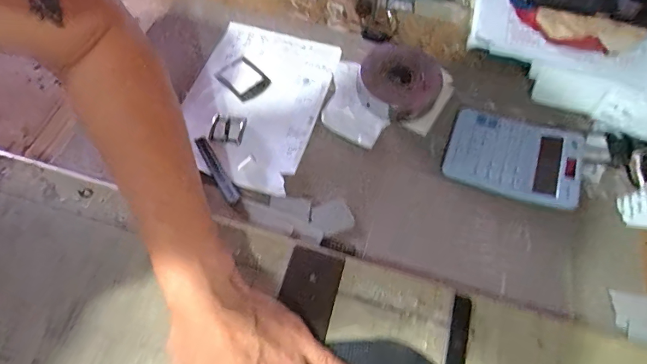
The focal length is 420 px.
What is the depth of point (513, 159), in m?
0.419
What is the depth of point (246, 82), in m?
0.467
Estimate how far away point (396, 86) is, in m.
0.449
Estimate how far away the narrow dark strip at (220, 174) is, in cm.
41.8
